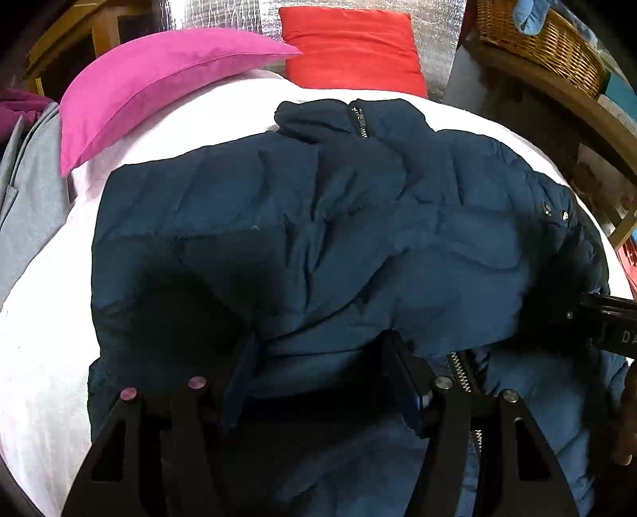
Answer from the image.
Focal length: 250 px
[request] Is the spot at pixel (503,370) further away from the camera than the spot at pixel (389,71)?
[reply] no
[request] Between the spot at pixel (419,167) and the spot at pixel (331,449), which is further from where the shot was taken?
[reply] the spot at pixel (419,167)
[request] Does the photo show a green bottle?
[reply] no
[request] Where in the image can you see a navy padded jacket? It may not be in the frame, in which case answer 'N/A'.
[reply] (319,223)
